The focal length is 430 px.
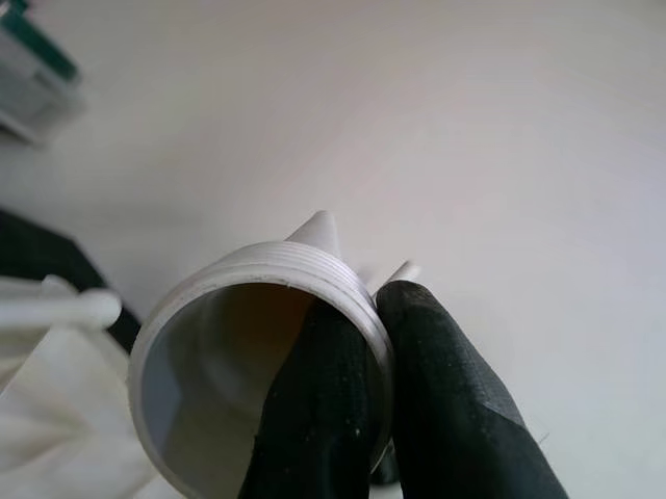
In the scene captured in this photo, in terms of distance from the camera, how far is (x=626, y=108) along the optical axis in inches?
33.75

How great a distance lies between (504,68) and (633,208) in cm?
38.2

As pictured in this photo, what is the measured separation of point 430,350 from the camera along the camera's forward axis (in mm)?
66

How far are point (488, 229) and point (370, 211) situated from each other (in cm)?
23.0

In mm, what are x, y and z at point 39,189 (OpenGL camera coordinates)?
(-640, 131, -907)

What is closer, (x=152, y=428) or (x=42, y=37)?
(x=152, y=428)

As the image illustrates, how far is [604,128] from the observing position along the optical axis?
0.853 meters

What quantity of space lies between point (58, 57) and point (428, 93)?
793mm

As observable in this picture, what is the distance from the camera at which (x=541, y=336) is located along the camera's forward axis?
0.808 m

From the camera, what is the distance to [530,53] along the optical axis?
2.949ft

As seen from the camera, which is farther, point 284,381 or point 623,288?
point 623,288

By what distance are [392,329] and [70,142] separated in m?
1.074

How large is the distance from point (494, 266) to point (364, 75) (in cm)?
48.2

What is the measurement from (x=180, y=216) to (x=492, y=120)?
66.2 cm

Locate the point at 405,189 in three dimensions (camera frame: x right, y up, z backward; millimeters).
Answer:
(133, 121, -847)

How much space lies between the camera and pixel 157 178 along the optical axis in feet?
2.897

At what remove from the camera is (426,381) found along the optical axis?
0.204 ft

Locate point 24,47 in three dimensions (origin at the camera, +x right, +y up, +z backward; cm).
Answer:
(-62.9, 40.9, -85.2)

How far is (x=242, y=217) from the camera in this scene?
0.842 meters

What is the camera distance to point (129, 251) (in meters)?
0.846
